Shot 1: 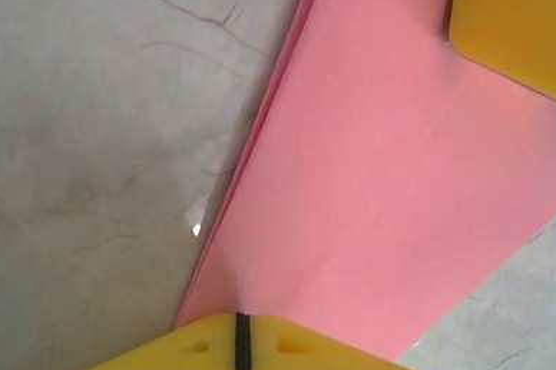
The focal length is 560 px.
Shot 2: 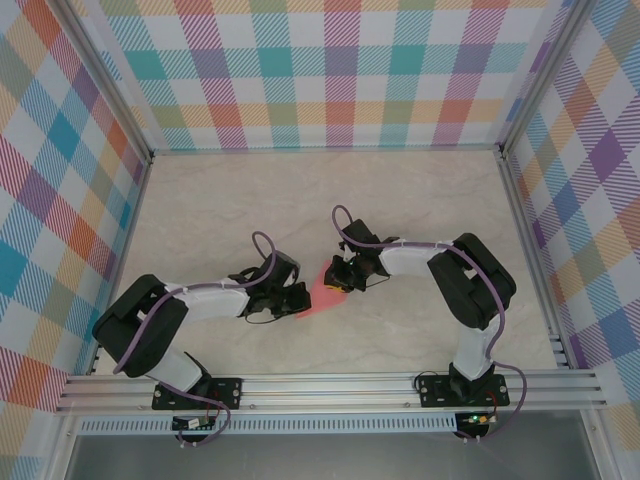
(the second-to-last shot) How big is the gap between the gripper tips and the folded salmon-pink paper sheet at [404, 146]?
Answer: Approx. 4.8 cm
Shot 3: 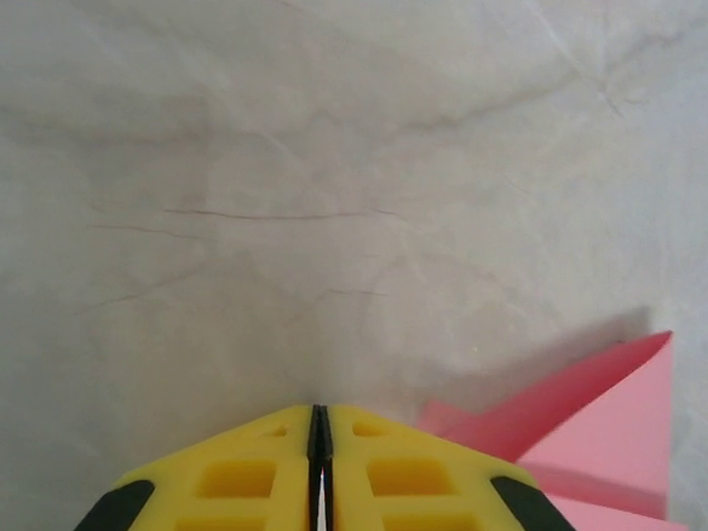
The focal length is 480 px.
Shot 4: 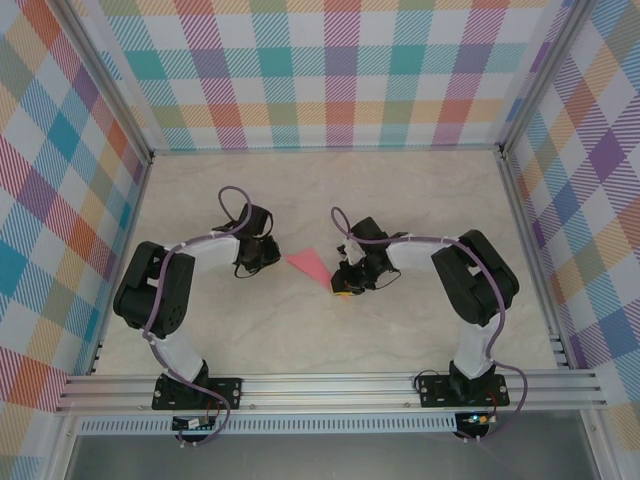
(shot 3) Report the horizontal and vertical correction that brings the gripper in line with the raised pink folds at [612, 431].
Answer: 7.4 cm to the right; 2.0 cm down
